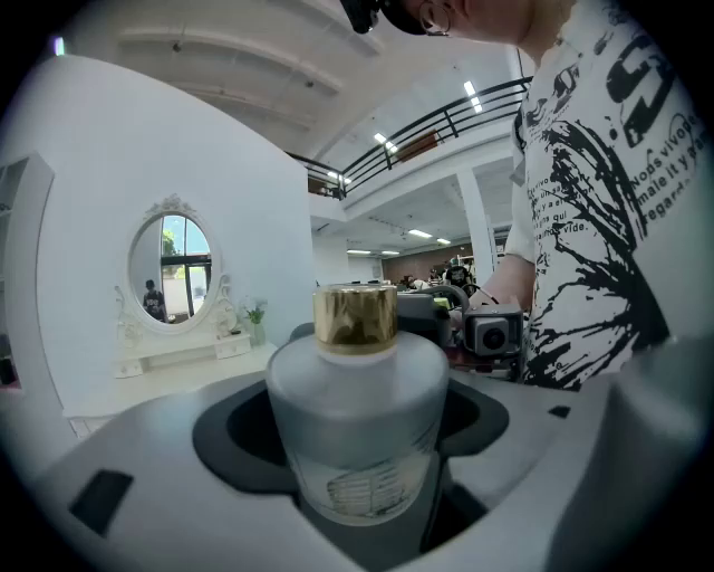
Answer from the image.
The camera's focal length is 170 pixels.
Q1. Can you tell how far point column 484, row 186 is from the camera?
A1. Roughly 2.16 meters from the viewpoint.

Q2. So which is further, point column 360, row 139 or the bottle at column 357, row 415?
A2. Point column 360, row 139 lies farther out.

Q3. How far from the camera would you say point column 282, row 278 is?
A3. It's 1.05 meters away.

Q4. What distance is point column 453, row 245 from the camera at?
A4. Its depth is about 4.48 meters.

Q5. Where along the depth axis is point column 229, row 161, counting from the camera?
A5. Maybe 0.77 meters.

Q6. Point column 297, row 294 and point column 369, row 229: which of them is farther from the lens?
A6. Point column 369, row 229, I'd say.

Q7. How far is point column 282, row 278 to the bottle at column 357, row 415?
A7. Roughly 1.11 meters.

